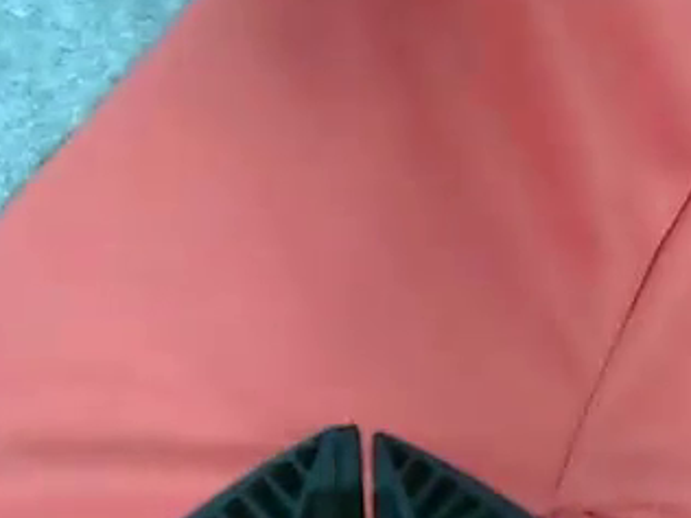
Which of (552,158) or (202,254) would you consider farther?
(202,254)

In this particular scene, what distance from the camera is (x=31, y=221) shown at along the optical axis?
10.20 inches

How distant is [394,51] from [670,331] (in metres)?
0.093

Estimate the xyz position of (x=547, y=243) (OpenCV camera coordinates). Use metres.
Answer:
(0.048, -0.004, 0.231)

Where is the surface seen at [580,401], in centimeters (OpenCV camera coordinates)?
(5.7, 3.4, 23.4)

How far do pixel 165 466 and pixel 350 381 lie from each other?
5.3 cm

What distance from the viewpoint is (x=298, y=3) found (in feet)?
0.796

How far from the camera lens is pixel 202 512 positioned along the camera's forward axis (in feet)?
0.363

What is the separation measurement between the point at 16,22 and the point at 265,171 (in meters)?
0.075

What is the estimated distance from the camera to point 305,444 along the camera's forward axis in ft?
0.416

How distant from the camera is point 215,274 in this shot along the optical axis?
251 millimetres

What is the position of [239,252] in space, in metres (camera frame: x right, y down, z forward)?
(-0.026, -0.002, 0.249)

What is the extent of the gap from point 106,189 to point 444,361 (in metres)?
0.096

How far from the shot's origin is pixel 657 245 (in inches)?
8.90

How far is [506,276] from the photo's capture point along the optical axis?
23.3 cm

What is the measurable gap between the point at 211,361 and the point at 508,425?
0.076 m

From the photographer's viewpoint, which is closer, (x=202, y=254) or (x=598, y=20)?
(x=598, y=20)

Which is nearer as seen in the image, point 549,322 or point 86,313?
point 549,322

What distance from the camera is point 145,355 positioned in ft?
0.833

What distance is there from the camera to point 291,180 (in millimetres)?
245

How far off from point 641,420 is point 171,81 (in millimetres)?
143
